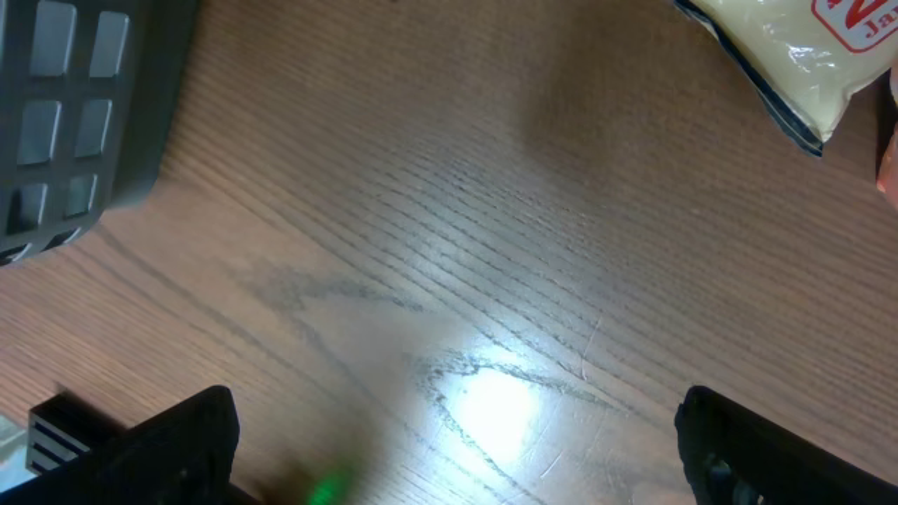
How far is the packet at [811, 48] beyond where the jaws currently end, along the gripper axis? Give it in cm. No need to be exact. 7 centimetres
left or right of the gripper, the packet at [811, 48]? right
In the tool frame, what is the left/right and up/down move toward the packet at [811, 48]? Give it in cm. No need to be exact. 11 centimetres right and 7 centimetres up
